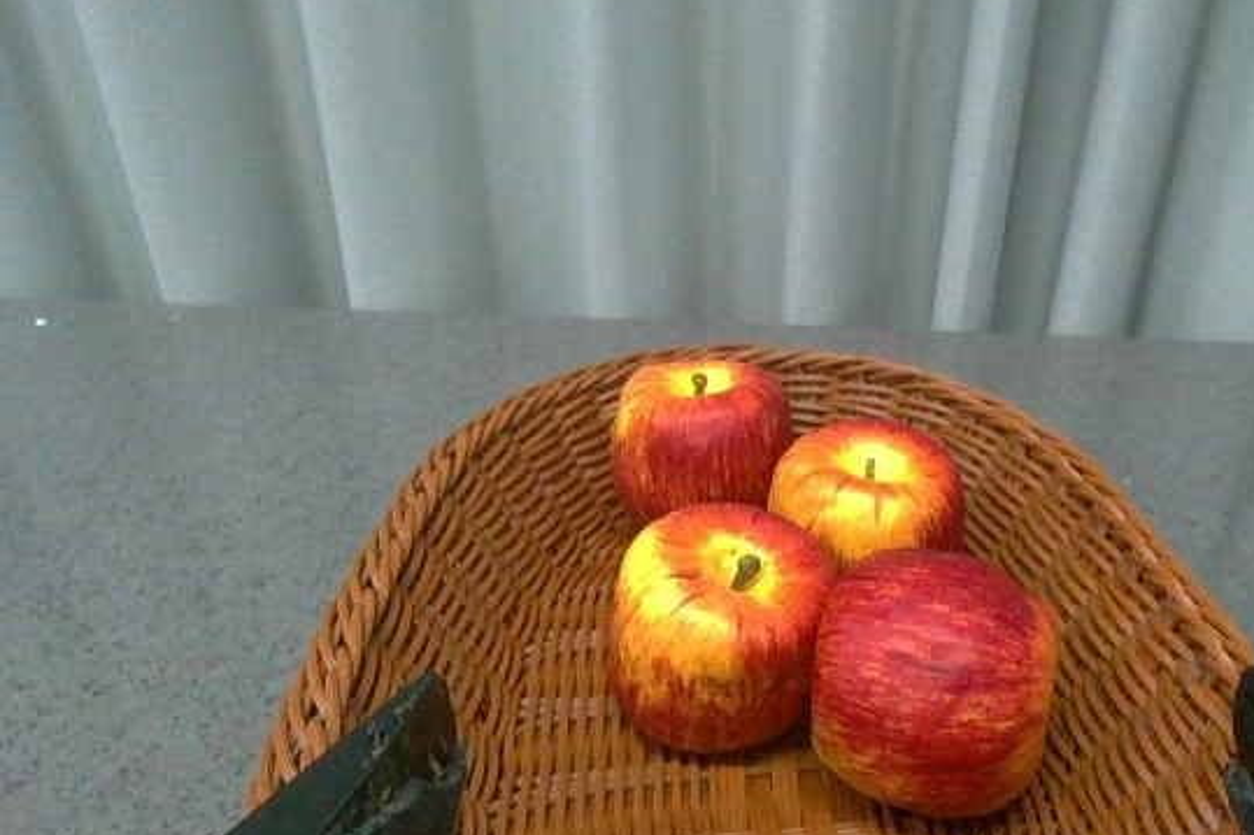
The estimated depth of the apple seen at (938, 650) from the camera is 225 mm.
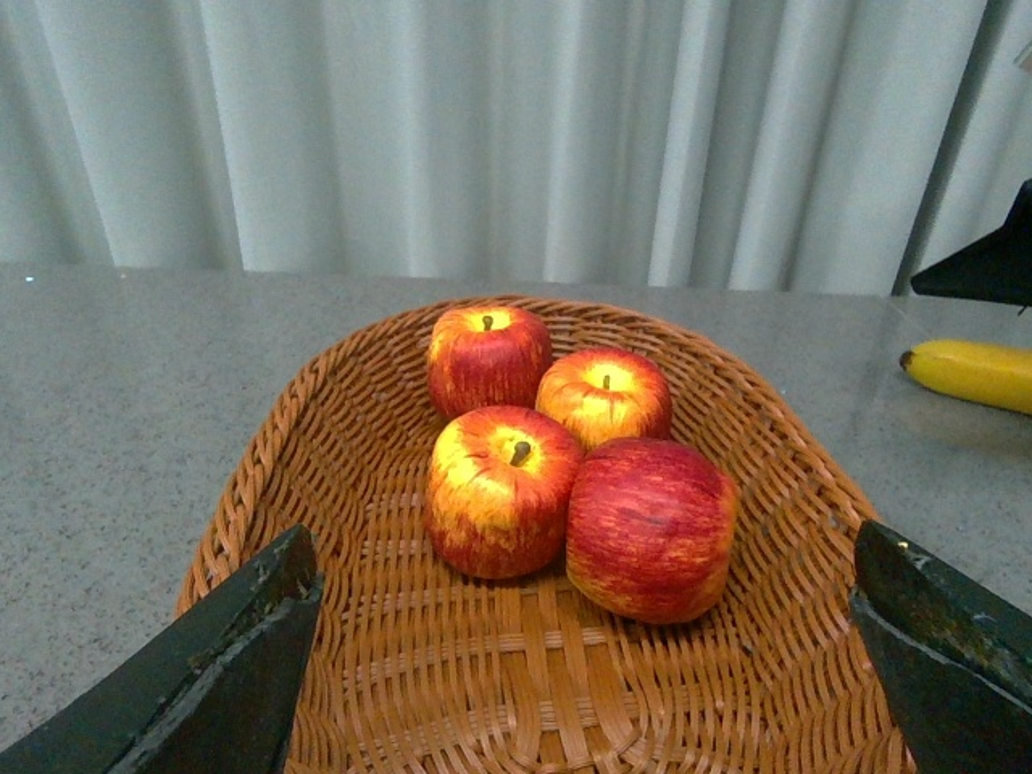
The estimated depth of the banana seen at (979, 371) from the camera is 432 mm.
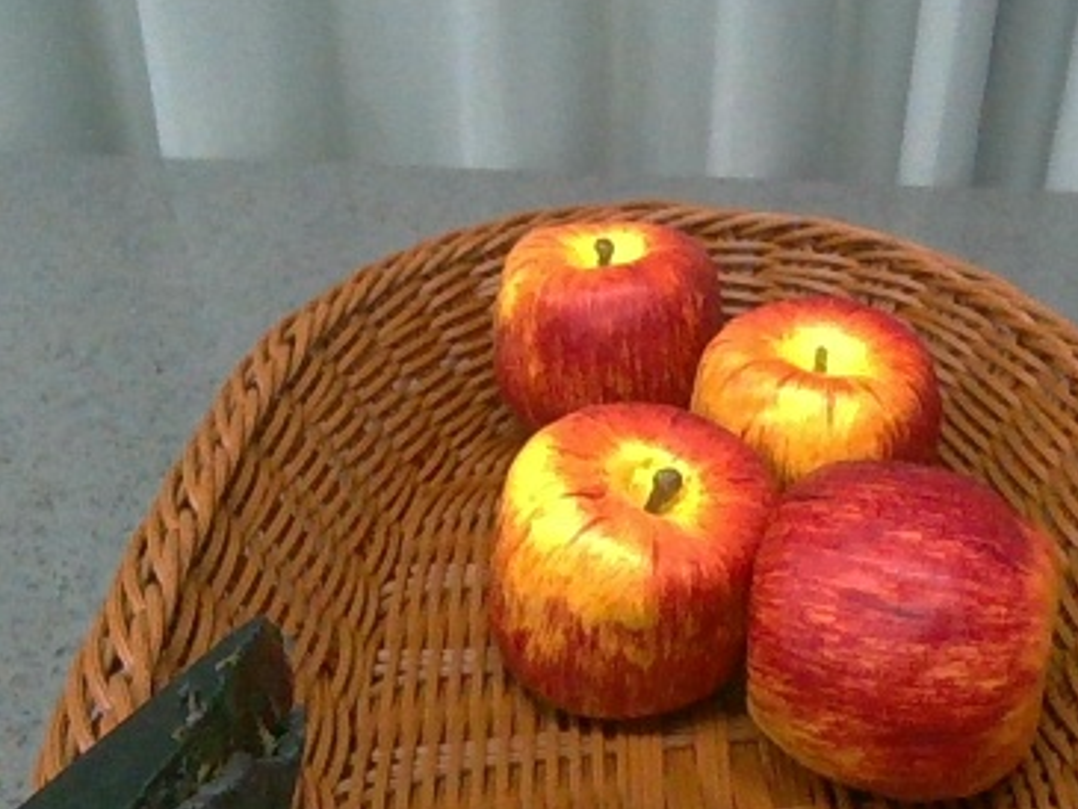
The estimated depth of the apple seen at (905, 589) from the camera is 226 mm.
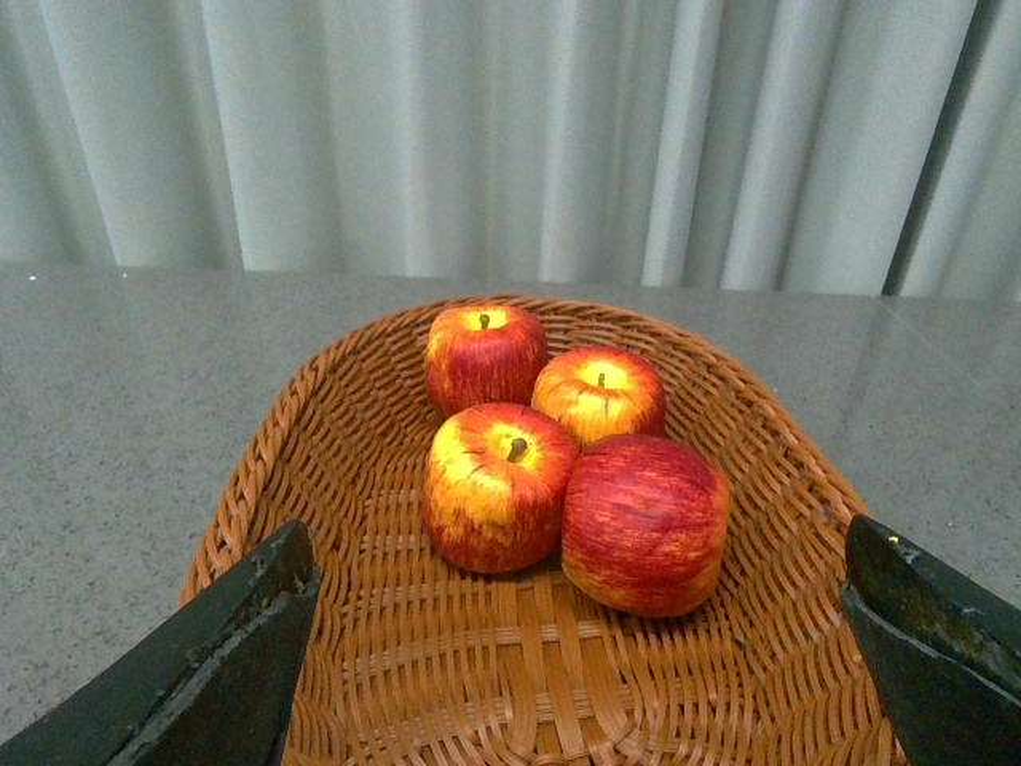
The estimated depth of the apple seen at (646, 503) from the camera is 227 mm.
